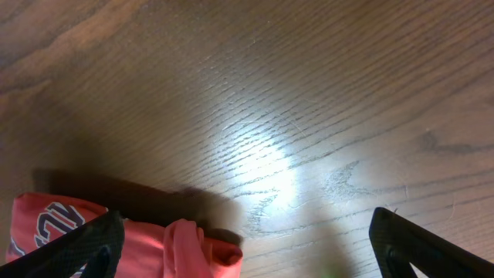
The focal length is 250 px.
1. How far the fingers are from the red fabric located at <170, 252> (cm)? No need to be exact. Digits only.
16
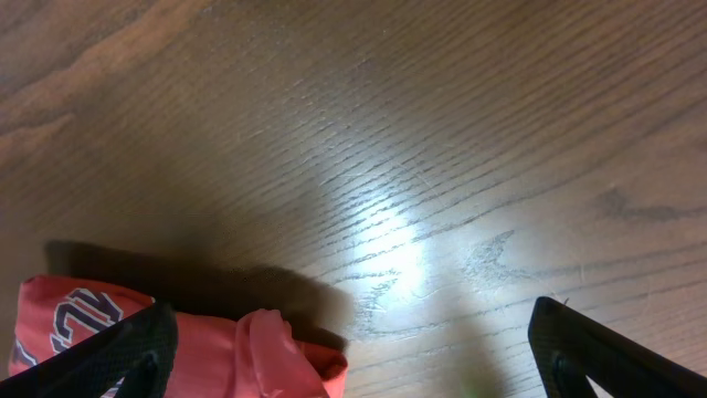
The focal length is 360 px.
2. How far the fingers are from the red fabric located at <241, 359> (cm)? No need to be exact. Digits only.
15
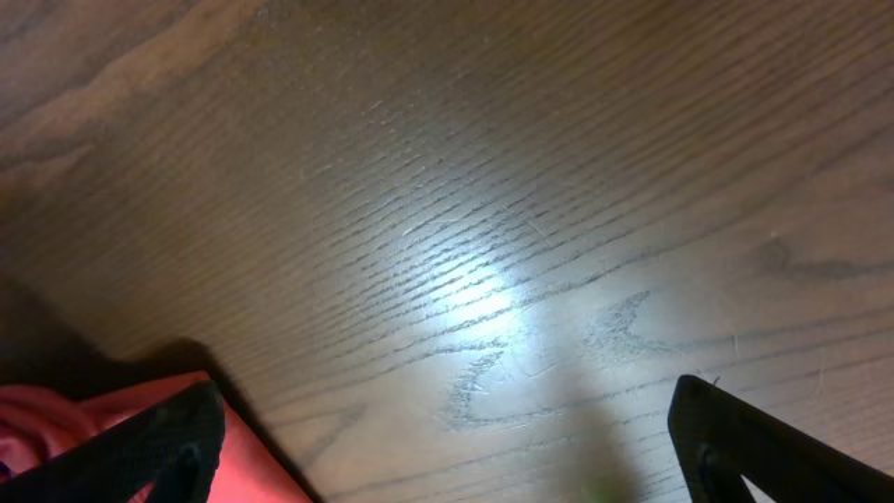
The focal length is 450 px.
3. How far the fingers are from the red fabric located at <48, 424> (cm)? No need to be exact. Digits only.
24
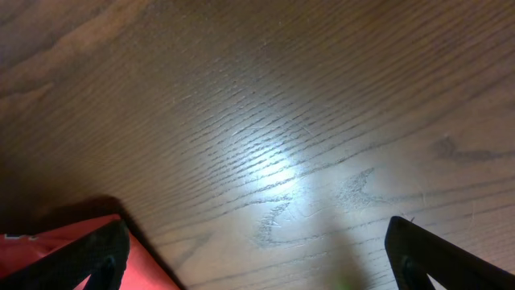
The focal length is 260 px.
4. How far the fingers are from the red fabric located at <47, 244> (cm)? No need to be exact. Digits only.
23
